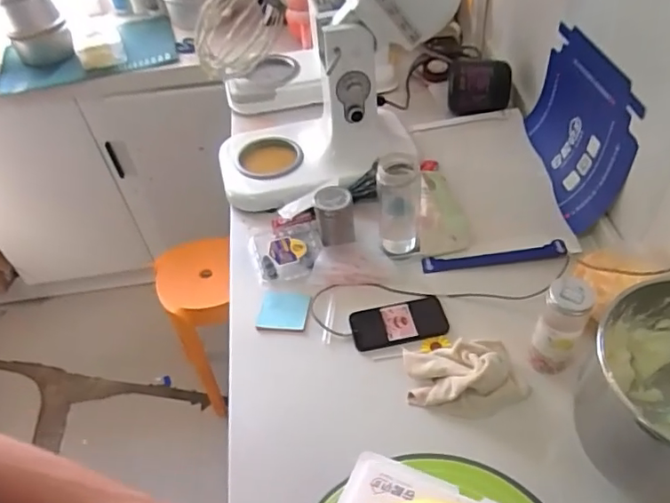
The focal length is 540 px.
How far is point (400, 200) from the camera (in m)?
0.85
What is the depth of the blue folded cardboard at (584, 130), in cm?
98.2
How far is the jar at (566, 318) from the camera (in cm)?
74.5
